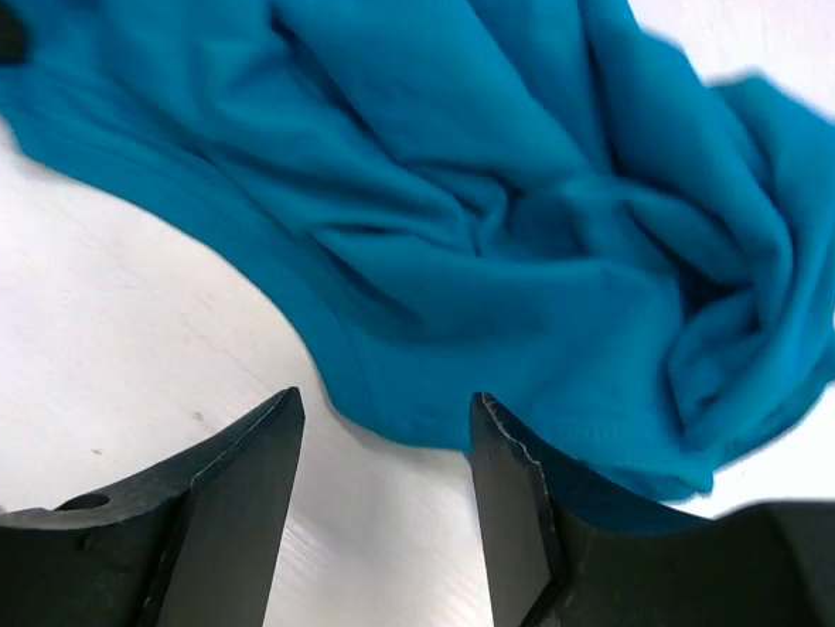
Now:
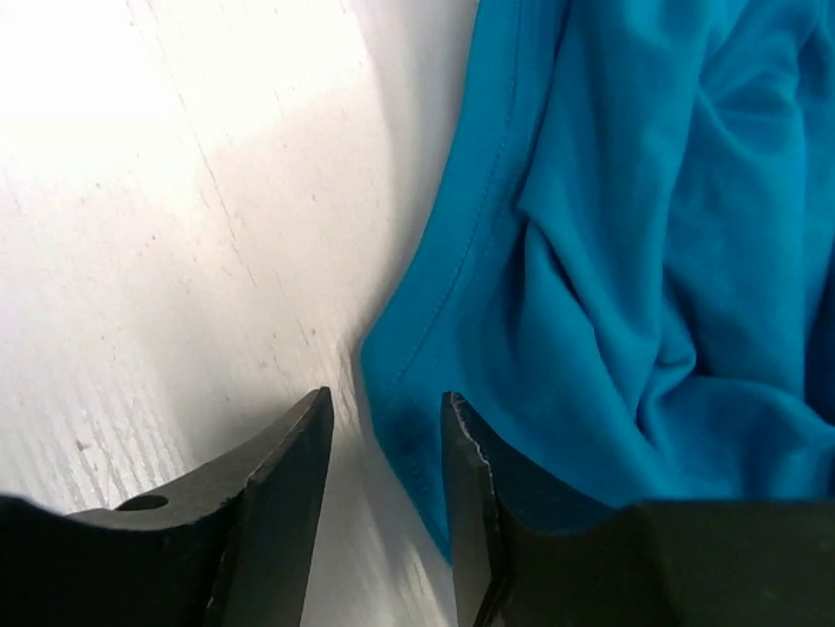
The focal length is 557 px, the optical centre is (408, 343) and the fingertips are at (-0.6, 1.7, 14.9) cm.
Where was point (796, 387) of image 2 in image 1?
[576, 167]
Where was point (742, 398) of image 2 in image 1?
[545, 204]
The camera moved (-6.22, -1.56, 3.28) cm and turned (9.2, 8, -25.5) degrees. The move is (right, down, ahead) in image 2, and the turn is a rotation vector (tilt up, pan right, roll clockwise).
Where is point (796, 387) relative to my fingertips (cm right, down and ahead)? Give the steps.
Same point in image 1: (576, 167)
Lens distortion: small
Corrected for the turn = (576, 167) rotated by (-9.2, -8, 25.5) degrees = (529, 330)
Parallax in x = 529 - 796 = -267 px
Pixels from centre = 529 - 408 = 121 px
Depth = (focal length * move right - pixels from centre * move ahead) / parallax = (557 * (-6.22) - 121 * 3.28) / (-267) = (-3464.54 - 396.88) / (-267) = -3861.42 / (-267) = 14.5 cm
Right of the camera: about 10.3 cm
Down from the camera: about 1.1 cm
Offset = (right, down, depth) - fingertips = (10.3, 1.1, 14.5) - (-0.6, 1.7, 14.9) = (10.9, -0.6, -0.4) cm
Would closing now pinch that exact spot? no
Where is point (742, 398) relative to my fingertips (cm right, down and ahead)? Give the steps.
Same point in image 1: (545, 204)
Lens distortion: small
Corrected for the turn = (545, 204) rotated by (-9.2, -8, 25.5) degrees = (490, 348)
Parallax in x = 490 - 742 = -252 px
Pixels from centre = 490 - 408 = 82 px
Depth = (focal length * move right - pixels from centre * move ahead) / parallax = (557 * (-6.22) - 82 * 3.28) / (-252) = (-3464.54 - 268.96) / (-252) = -3733.5 / (-252) = 14.8 cm
Right of the camera = (x - centre x) * depth / focal length = (742 - 408) * 14.8 / 557 = 8.9 cm
Down from the camera = (y - centre y) * depth / focal length = (398 - 343) * 14.8 / 557 = 1.5 cm
Offset = (right, down, depth) - fingertips = (8.9, 1.5, 14.8) - (-0.6, 1.7, 14.9) = (9.5, -0.2, -0.1) cm
Would closing now pinch that exact spot? no
